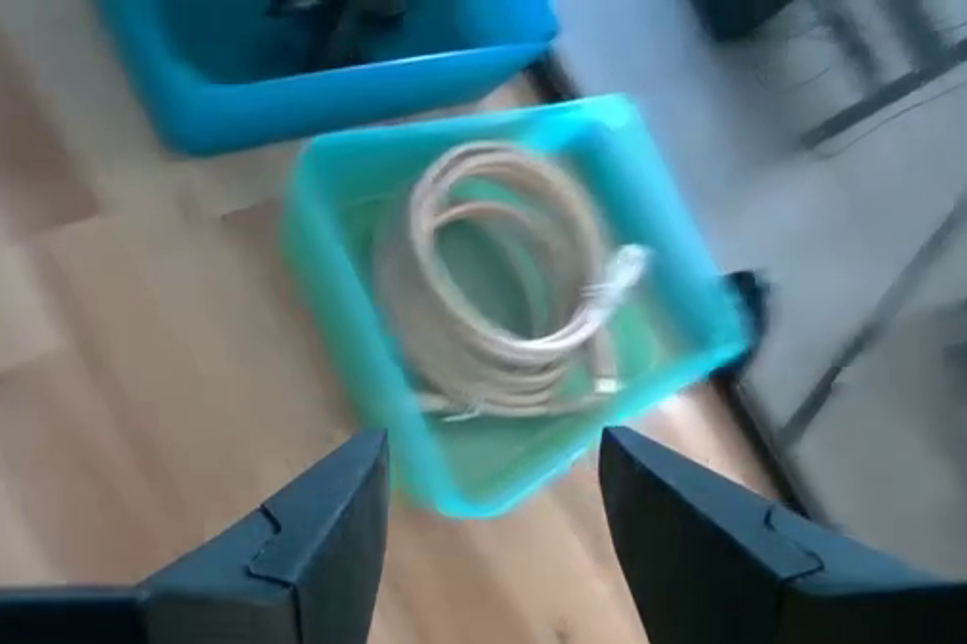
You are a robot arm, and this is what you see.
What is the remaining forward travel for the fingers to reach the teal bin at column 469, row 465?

20.5 centimeters along the approach axis.

